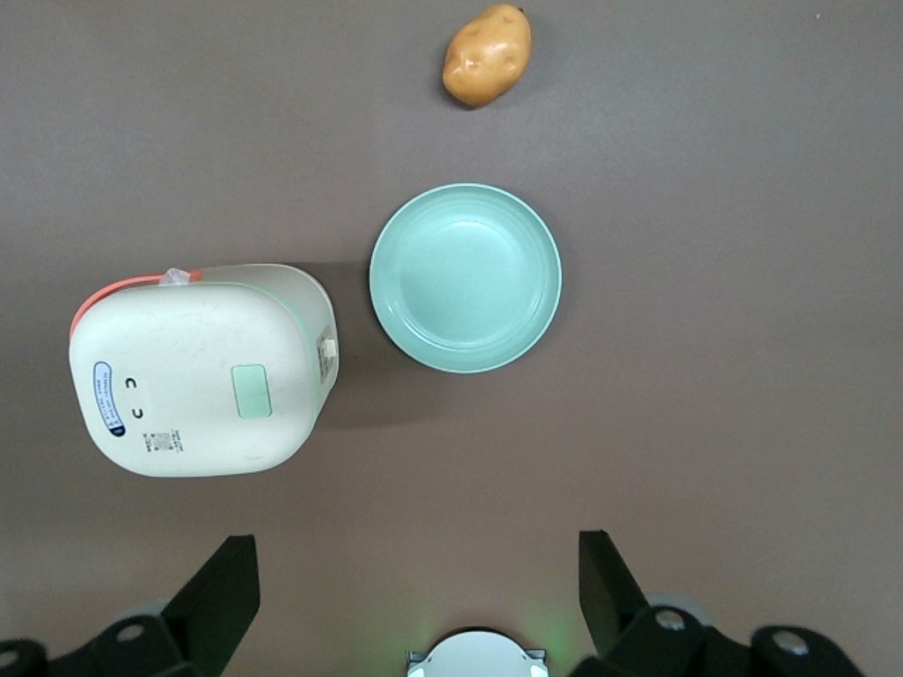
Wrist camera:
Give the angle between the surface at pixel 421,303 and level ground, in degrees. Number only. 1
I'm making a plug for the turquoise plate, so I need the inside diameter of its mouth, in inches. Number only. 7.3
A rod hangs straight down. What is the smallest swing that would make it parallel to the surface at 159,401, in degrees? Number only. 89
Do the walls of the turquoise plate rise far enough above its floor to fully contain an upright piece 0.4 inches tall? Yep.
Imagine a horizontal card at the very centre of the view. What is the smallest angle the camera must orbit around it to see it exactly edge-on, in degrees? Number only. 74
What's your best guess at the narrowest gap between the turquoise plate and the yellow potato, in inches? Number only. 2.9
